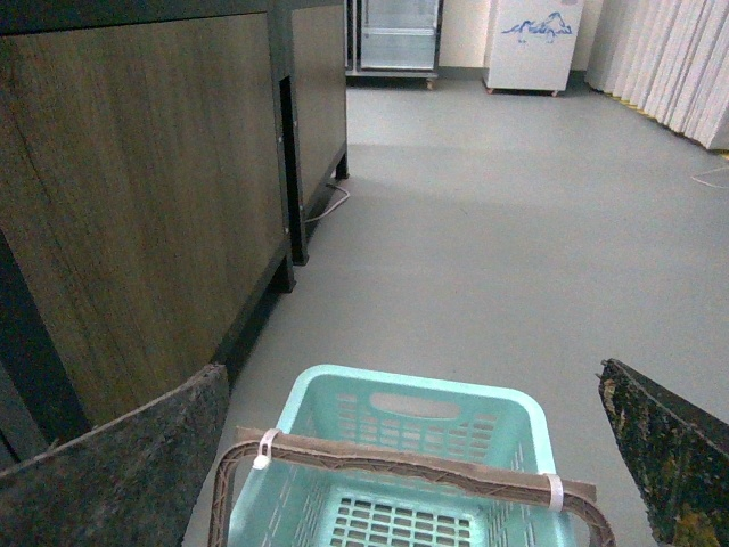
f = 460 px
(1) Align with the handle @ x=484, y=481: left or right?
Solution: That's right.
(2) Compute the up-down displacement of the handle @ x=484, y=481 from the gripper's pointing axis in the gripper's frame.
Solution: 20.0 cm down relative to the gripper axis.
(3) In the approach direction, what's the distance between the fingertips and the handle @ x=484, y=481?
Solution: 11.7 cm ahead.
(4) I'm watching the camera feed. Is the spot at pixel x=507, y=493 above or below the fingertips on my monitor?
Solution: The spot at pixel x=507, y=493 appears below the fingertips in the photo.
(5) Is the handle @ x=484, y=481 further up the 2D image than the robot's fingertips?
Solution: No.
